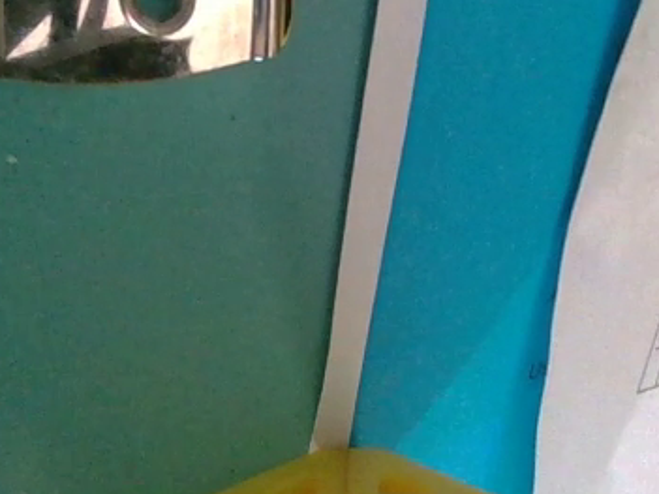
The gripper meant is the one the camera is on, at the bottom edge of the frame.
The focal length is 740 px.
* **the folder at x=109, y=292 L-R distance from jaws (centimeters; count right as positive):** -2
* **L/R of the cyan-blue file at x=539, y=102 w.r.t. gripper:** right
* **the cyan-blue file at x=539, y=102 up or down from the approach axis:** up
